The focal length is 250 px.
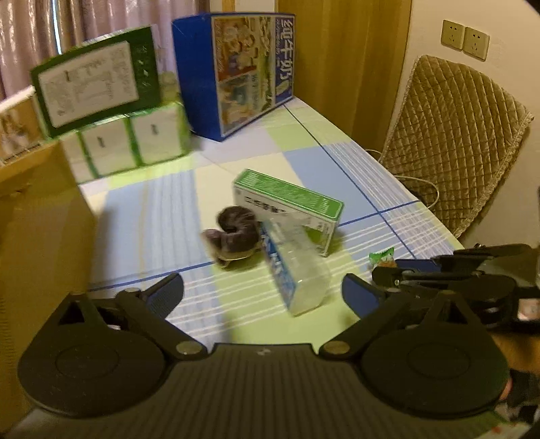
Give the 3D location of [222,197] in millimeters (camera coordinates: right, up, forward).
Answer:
(-54, 23, 332)

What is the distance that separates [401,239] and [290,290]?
0.573ft

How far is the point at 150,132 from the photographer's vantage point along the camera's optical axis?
34.9cm

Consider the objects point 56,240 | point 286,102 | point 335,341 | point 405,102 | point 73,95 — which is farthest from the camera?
point 405,102

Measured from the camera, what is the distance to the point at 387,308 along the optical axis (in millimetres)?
77

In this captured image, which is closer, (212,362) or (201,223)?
(212,362)

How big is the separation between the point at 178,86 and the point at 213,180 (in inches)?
8.47

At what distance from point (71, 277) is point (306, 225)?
0.245m

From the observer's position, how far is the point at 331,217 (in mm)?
228

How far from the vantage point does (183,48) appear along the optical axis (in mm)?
336

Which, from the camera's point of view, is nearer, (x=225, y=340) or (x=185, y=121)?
(x=225, y=340)

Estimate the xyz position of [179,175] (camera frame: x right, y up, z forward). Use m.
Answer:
(-0.128, 0.058, 0.366)

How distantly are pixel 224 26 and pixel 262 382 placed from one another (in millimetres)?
425

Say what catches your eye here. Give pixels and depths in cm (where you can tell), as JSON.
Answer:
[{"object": "open cardboard box", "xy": [41, 220]}, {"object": "green-and-white box", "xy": [98, 84], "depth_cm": 26.9}, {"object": "quilted chair", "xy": [452, 142], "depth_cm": 56.1}, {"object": "small dish", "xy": [235, 226], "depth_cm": 25.0}, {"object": "blue label", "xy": [280, 269], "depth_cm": 21.3}, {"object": "green carton", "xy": [290, 206], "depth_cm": 24.2}]

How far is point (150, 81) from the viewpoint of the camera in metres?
0.303

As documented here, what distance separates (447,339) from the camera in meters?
0.052

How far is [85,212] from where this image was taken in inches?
10.40

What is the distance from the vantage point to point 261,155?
40.4 centimetres
